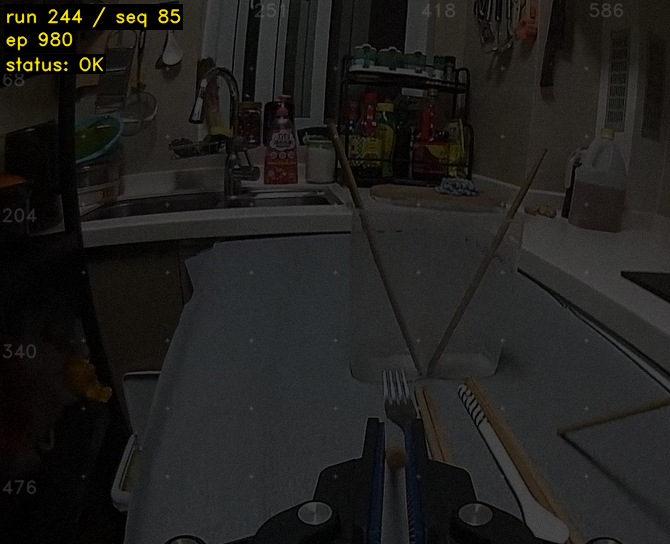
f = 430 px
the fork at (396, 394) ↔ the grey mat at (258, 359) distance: 5.6 inches
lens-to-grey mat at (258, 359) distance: 15.9 inches
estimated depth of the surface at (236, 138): 45.9 inches
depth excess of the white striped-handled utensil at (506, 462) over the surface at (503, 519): 7.5 inches
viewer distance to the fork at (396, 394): 13.7 inches
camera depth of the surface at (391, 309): 14.0 inches
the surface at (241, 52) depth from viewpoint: 53.0 inches
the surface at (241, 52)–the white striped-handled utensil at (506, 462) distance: 59.2 inches
